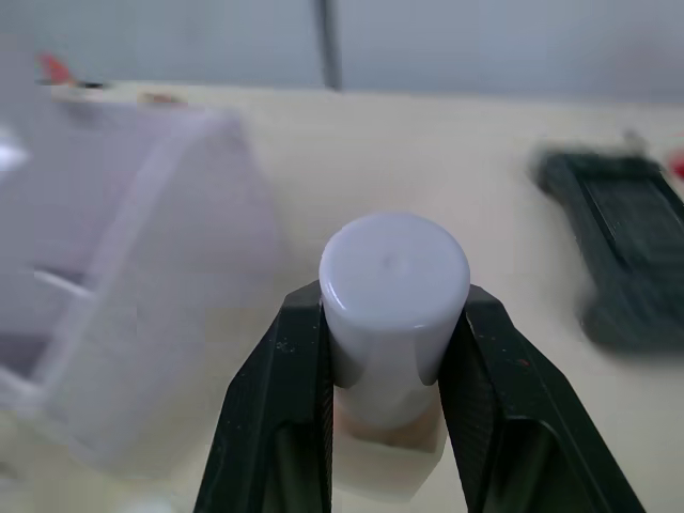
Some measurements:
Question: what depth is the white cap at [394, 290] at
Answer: 0.070 m

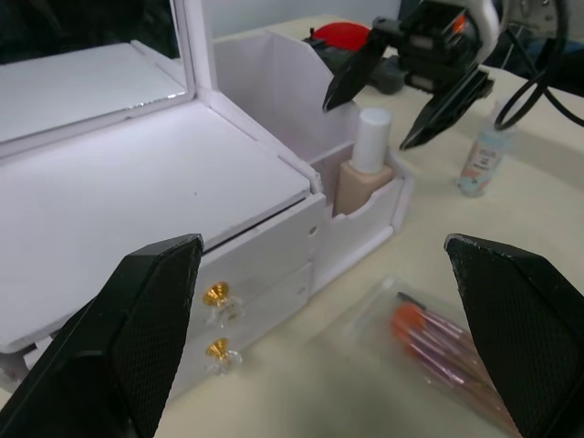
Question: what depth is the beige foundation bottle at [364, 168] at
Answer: 0.276 m

